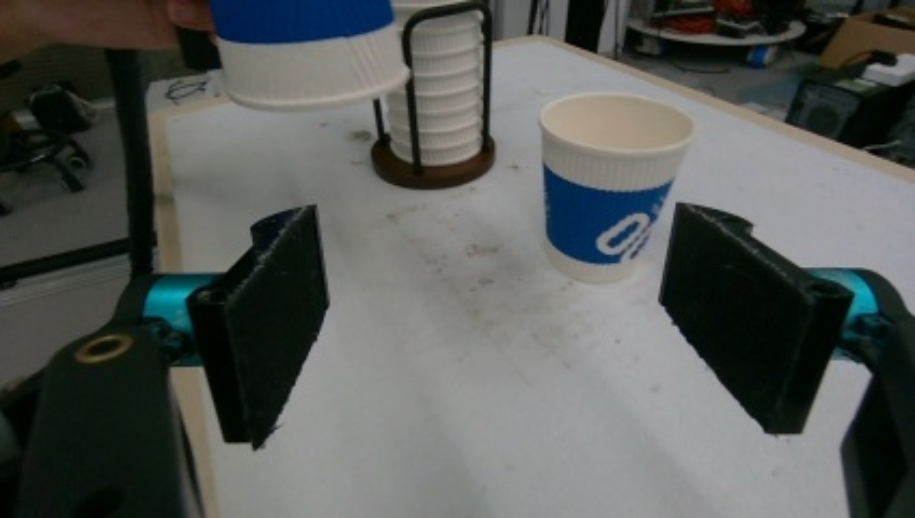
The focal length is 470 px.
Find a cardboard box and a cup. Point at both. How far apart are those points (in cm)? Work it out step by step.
Cardboard box: pixel (862, 37), depth ~ 216.3 cm
Cup: pixel (618, 134), depth ~ 28.3 cm
Gap in the image plane ~ 201.5 cm
Depth gap = 216.3 - 28.3 = 188.0 cm
Total distance = sqrt(gap in the image plane**2 + depth gap**2) = sqrt(201.5**2 + 188.0**2) = 275.6 cm
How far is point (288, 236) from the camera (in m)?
0.09
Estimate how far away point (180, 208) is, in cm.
36.6
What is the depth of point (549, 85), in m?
0.55
